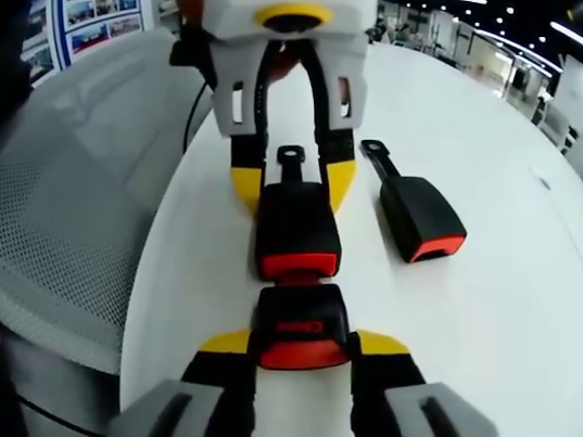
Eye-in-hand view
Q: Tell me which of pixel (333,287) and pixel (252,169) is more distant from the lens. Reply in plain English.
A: The more distant is pixel (252,169).
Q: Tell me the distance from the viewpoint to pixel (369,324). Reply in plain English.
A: Somewhere near 12.7 cm.
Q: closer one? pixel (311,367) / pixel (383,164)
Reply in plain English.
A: That's pixel (311,367).
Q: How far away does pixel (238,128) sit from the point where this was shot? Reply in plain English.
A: Roughly 13.3 cm.
